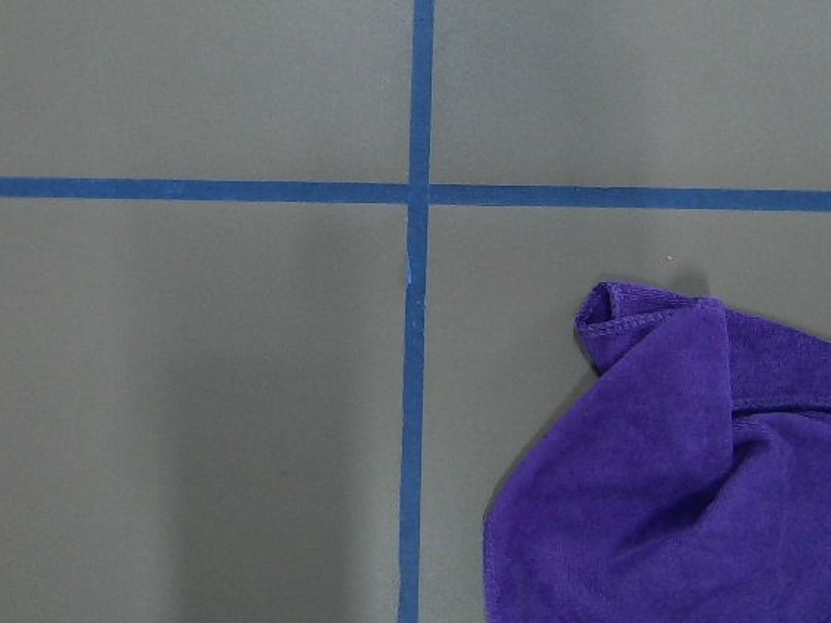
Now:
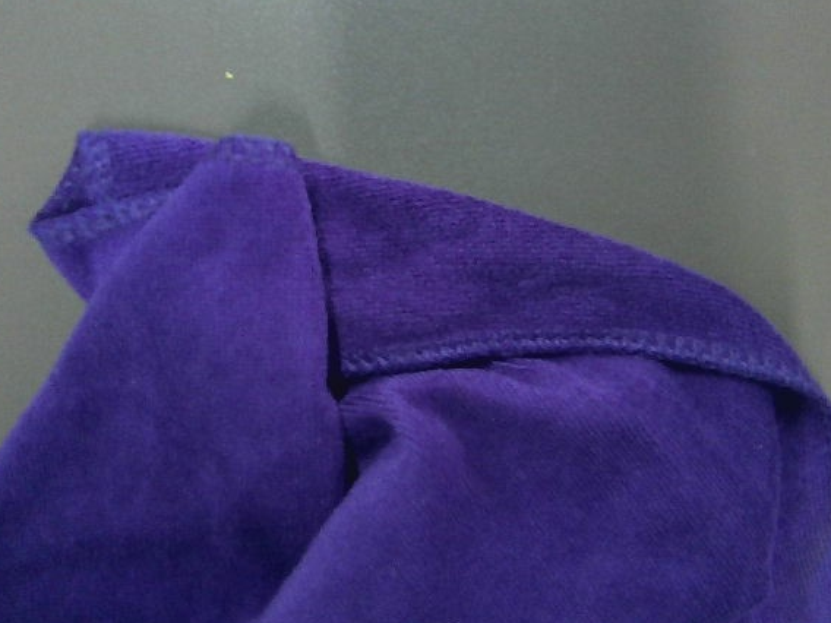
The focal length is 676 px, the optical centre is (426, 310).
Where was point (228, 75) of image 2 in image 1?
[669, 257]
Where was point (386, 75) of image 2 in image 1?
[749, 263]
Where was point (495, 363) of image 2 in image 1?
[801, 411]
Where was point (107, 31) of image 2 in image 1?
[613, 231]
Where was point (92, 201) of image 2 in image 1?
[614, 316]
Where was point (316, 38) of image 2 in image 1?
[715, 243]
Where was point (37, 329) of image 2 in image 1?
[562, 375]
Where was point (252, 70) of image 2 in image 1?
[682, 256]
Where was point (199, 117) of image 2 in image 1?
[654, 277]
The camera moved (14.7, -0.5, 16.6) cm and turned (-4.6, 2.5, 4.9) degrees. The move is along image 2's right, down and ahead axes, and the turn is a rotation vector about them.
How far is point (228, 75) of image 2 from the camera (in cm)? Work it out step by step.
Same point in image 1: (669, 257)
Lens distortion: small
Corrected for the turn = (669, 257) rotated by (4.6, -2.5, -4.9) degrees = (631, 184)
Parallax in x = 631 - 228 = 403 px
Pixels from centre = 631 - 426 = 205 px
Depth = (focal length * move right - pixels from centre * move ahead) / parallax = (676 * 14.7 - 205 * 16.6) / 403 = (9937.2 - 3403) / 403 = 6534.2 / 403 = 16.2 cm
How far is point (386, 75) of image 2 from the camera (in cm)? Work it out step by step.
Same point in image 1: (749, 263)
Lens distortion: small
Corrected for the turn = (749, 263) rotated by (4.6, -2.5, -4.9) degrees = (709, 184)
Parallax in x = 709 - 386 = 323 px
Pixels from centre = 709 - 426 = 283 px
Depth = (focal length * move right - pixels from centre * move ahead) / parallax = (676 * 14.7 - 283 * 16.6) / 323 = (9937.2 - 4697.8) / 323 = 5239.4 / 323 = 16.2 cm
